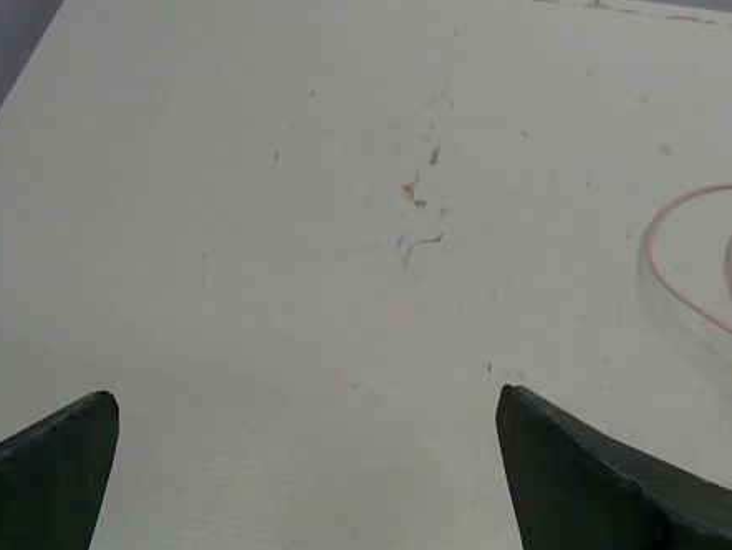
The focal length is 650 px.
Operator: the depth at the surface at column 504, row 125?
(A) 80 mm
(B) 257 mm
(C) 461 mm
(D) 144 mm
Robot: C
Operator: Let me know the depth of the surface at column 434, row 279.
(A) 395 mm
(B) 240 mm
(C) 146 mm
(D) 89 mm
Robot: A
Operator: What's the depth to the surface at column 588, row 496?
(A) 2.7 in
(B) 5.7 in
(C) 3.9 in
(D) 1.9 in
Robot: C
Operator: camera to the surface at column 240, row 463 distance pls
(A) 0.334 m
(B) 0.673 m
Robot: A
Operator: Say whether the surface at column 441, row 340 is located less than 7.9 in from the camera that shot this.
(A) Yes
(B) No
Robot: B
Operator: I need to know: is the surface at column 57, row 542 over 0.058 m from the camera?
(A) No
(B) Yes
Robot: B
